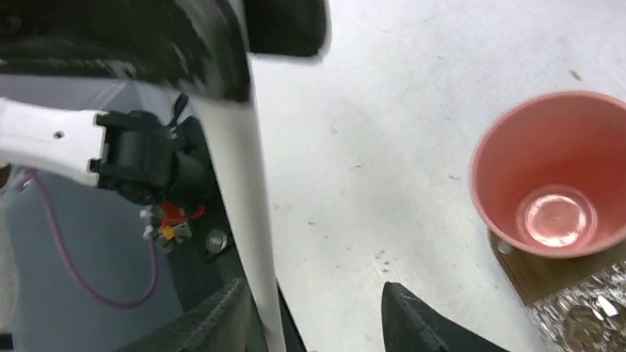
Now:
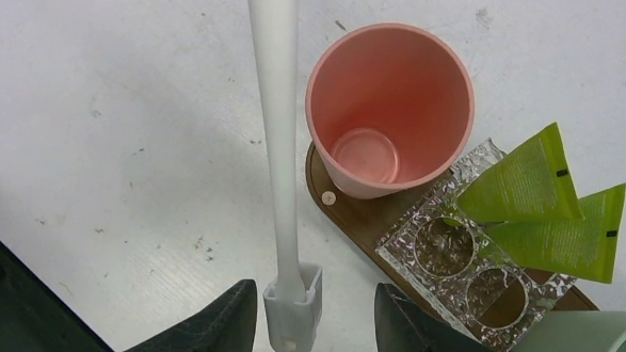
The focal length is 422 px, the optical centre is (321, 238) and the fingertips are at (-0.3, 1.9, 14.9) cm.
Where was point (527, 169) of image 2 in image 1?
out of view
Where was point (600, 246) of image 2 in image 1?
out of view
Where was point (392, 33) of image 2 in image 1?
[577, 101]
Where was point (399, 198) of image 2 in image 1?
[584, 262]
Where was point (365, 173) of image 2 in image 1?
[547, 233]
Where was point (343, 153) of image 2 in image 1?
[527, 211]
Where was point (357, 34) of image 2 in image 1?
[534, 103]
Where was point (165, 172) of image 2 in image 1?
[371, 188]
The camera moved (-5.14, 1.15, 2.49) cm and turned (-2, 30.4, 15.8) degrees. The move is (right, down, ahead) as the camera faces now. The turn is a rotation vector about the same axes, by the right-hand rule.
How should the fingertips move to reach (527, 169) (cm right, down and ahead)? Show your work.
In image 1: out of view, so can't triangulate
Estimated depth ≈ 21.1 cm
Right of the camera = (x - centre x) × depth / focal length = (527 - 321) × 21.1 / 422 = 10.3 cm
Down from the camera = (y - centre y) × depth / focal length = (169 - 238) × 21.1 / 422 = -3.5 cm
Offset = (right, down, depth) - fingertips = (10.3, -3.5, 21.1) - (-0.3, 1.9, 14.9) = (10.6, -5.4, 6.2) cm
Between the fingers? no
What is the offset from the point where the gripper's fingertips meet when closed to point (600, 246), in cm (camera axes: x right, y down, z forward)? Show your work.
In image 1: out of view, so can't triangulate
Estimated depth ≈ 19.3 cm
Right of the camera ≈ 13.0 cm
Down from the camera ≈ 0.4 cm
Offset = (right, down, depth) - fingertips = (13.0, 0.4, 19.3) - (-0.3, 1.9, 14.9) = (13.3, -1.5, 4.4) cm
Between the fingers? no
